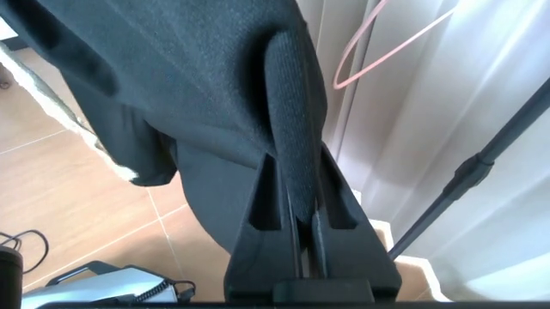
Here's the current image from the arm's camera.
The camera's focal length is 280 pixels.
* **more remote of the spot at [410, 193] and the spot at [178, 211]:** the spot at [178, 211]
* **the spot at [384, 159] minus the spot at [534, 55] depth:** 51.2 centimetres
* **distance camera to the spot at [29, 123]:** 152.3 centimetres
